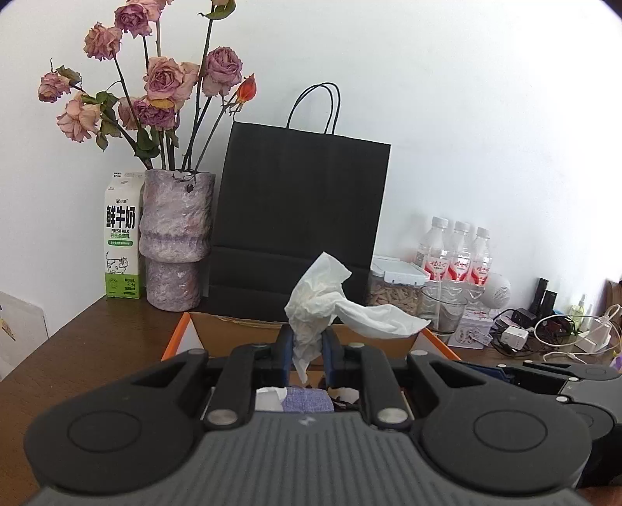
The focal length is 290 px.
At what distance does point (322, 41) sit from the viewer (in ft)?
1.519

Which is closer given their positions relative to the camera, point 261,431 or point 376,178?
point 261,431

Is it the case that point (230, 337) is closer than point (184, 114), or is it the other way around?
point (230, 337)

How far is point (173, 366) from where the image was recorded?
0.081 meters

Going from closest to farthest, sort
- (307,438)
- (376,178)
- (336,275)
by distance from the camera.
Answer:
(307,438), (336,275), (376,178)

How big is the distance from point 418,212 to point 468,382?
54.2 centimetres

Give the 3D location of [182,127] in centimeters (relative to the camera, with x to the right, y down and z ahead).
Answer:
(-24.5, -26.0, 48.6)

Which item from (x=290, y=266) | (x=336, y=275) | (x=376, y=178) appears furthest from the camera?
(x=290, y=266)

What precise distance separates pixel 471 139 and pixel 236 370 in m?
0.664

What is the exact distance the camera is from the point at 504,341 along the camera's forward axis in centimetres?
50.6

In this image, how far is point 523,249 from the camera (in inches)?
23.74

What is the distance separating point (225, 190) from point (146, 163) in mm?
148

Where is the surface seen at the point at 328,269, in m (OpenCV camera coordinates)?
(0.010, 0.004, 0.145)

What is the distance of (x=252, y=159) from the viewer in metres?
0.421

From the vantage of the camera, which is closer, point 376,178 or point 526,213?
point 376,178

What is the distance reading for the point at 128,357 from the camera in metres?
0.319

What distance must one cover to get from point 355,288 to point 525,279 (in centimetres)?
53.4

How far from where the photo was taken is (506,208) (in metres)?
0.573

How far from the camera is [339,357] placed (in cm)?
10.1

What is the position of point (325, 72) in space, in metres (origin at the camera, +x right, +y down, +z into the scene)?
(0.033, -0.368, 0.483)

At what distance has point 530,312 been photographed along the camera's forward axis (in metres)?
0.609

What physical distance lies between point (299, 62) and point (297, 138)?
0.206m

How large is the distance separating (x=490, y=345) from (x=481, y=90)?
1.875 ft
